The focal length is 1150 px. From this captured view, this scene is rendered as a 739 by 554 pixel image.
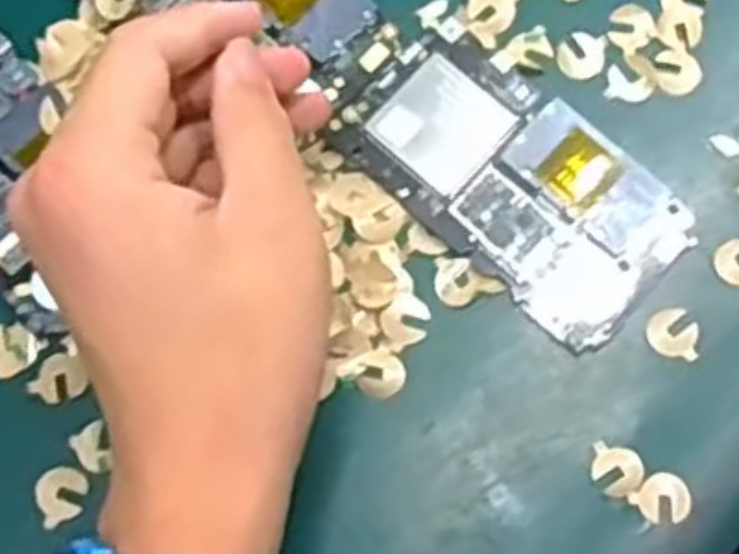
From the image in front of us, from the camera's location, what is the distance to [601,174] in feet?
1.336

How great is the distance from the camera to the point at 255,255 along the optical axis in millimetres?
311

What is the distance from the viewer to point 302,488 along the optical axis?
15.55 inches

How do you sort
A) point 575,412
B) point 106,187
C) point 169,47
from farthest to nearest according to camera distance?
point 575,412 > point 169,47 > point 106,187

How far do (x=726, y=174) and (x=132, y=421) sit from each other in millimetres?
230

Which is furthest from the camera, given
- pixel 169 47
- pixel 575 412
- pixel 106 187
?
pixel 575 412

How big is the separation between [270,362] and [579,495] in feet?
0.440

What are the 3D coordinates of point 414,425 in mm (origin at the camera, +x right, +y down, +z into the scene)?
(16, 52, 399)

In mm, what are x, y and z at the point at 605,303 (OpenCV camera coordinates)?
(84, 10, 400)

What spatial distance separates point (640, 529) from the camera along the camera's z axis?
0.381 m

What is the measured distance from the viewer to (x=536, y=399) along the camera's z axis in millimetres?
397

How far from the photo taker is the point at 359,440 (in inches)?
15.68

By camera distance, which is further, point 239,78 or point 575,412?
point 575,412

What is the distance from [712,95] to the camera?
421 millimetres

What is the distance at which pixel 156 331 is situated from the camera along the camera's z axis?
30.4 cm

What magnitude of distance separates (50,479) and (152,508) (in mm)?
106

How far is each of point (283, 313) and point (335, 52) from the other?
0.499 ft

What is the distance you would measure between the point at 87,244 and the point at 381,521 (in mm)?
150

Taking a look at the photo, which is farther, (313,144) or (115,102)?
(313,144)

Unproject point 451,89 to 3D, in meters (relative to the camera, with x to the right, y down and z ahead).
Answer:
(0.031, -0.068, 0.421)

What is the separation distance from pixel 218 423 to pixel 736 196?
0.212m

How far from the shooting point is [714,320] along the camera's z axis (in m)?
0.397

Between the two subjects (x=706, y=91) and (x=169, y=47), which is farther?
(x=706, y=91)
